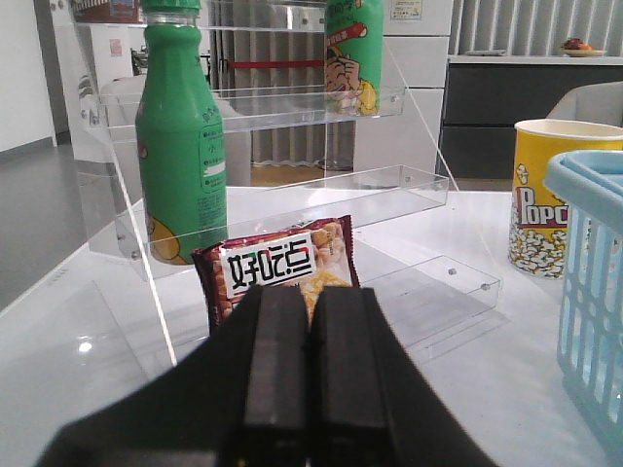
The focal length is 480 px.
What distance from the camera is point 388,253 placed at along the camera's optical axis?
65.6 centimetres

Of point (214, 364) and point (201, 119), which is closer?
point (214, 364)

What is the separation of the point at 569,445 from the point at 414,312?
0.191m

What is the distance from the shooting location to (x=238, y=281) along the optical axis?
0.351 meters

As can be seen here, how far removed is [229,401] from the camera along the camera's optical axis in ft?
0.235

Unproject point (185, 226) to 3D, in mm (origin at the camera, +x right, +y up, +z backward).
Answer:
(-98, -11, -369)

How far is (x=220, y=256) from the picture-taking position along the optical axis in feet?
1.133

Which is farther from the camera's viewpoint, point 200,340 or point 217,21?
point 217,21

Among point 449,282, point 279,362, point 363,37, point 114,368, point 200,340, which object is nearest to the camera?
point 279,362

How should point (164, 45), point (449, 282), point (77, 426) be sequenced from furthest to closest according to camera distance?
point (449, 282), point (164, 45), point (77, 426)

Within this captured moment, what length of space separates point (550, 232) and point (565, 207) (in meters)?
0.034

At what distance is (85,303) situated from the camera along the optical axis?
524mm

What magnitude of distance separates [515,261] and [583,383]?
0.863 ft

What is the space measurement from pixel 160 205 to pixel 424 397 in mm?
321

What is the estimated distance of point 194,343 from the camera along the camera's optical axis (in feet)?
1.479

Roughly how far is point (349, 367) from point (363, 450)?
0.050 feet

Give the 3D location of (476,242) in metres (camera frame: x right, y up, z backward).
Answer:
(0.237, -0.045, -0.693)

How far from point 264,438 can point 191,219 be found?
1.025 ft

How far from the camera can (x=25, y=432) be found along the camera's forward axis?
1.139 ft

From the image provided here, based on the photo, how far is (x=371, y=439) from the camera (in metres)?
0.069

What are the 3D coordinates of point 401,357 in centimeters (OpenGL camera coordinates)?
(1.6, -2.6, -8.7)

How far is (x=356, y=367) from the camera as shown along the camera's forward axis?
0.271 feet

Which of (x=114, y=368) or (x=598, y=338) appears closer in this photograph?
(x=598, y=338)
